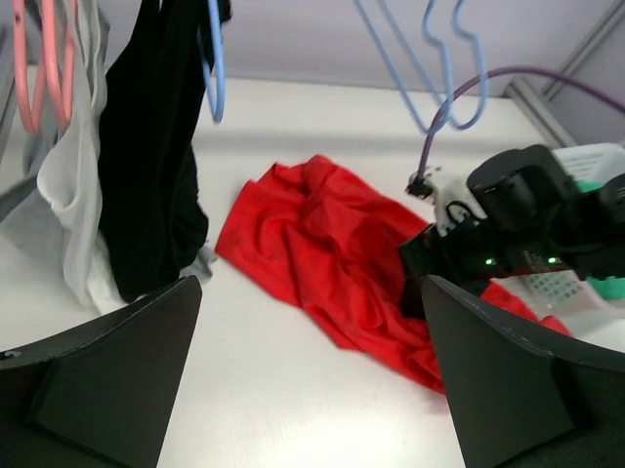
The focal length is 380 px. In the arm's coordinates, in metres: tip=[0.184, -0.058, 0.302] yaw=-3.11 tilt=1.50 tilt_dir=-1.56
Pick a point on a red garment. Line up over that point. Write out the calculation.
Red garment: at (309, 231)
Going straight down, the gripper lands at: (249, 420)
Error right in the picture ~ 0.052 m
Error up in the picture ~ 0.221 m
Picture right, in the arm's axes = (cos(yaw), sin(yaw)) = (cos(-3.11), sin(-3.11)) = (-1.000, -0.032)
Picture up, in the arm's axes = (-sin(yaw), cos(yaw)) = (0.032, -1.000)
Move = error right * picture right + error up * picture up = 0.052 * (-1.000, -0.032) + 0.221 * (0.032, -1.000) = (-0.045, -0.223) m
Goal = tip + move = (0.184, -0.058) + (-0.045, -0.223) = (0.139, -0.281) m
Distance to move = sqrt((-0.045)**2 + (-0.223)**2) = 0.227 m
Lined up to begin with (within 0.02 m)? 0.227 >= 0.02, so no
